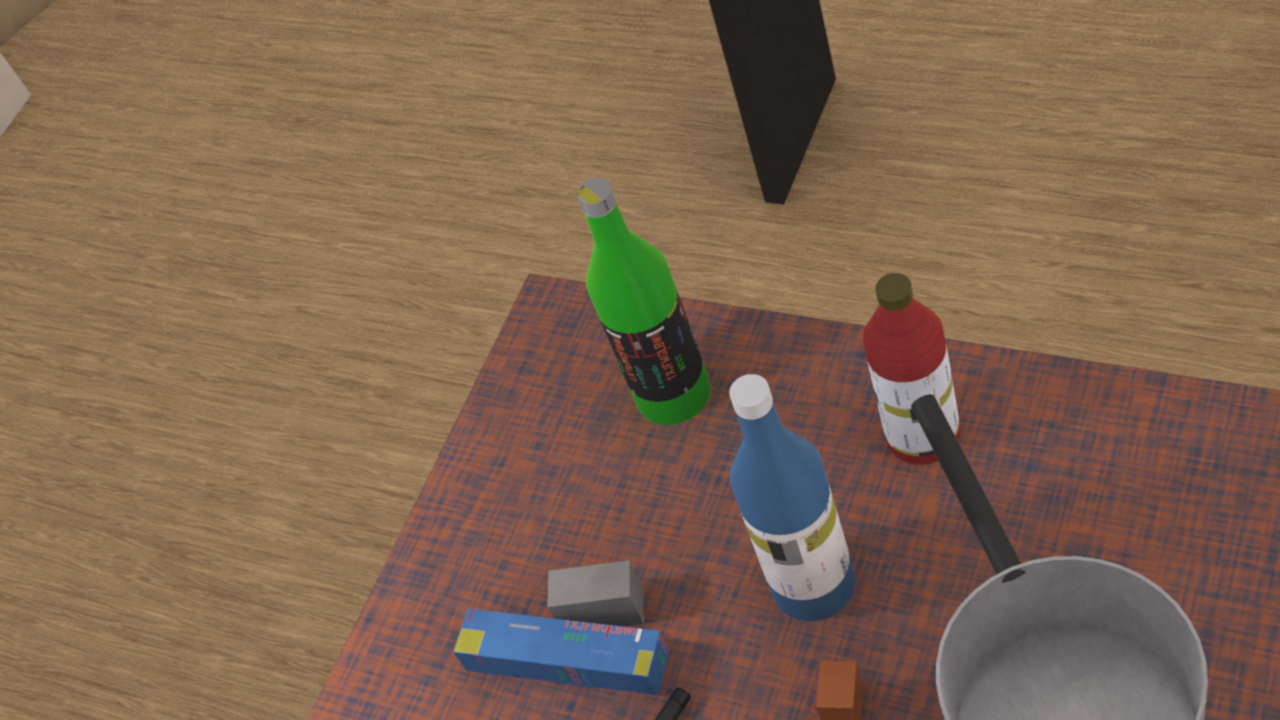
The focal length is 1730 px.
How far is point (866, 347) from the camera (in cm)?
148.3
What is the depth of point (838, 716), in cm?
142.9
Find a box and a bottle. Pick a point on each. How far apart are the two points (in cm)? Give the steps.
Box: at (562, 651), depth ≈ 151.5 cm
Bottle: at (642, 314), depth ≈ 154.3 cm
Difference across the image ≈ 30.4 cm
Depth difference = 154.3 − 151.5 = 2.8 cm
Distance = √(difference across the image² + depth difference²) = √(30.4² + 2.8²) = 30.5 cm
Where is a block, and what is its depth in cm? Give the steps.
Pixel: (597, 594)
Edge pixels: (548, 593), (643, 593)
Apparent span = 643 − 548 = 95 px
Physical span ≈ 8.4 cm
Distance from the camera = focal length × physical span ÷ apparent span = 1730 × 8.4 ÷ 95 = 153.0 cm
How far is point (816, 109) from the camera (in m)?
3.083
